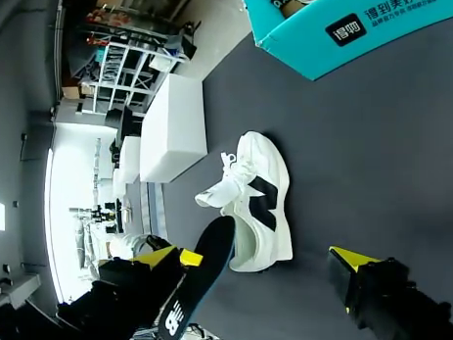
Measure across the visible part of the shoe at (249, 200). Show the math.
True size ≈ 24.5 cm
Opposite edges: (226, 154), (280, 259)
Apparent size = √((280 − 226)² + (259 − 154)²) = 118 px
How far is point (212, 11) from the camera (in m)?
2.485
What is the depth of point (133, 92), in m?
3.585
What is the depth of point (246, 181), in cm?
38.5
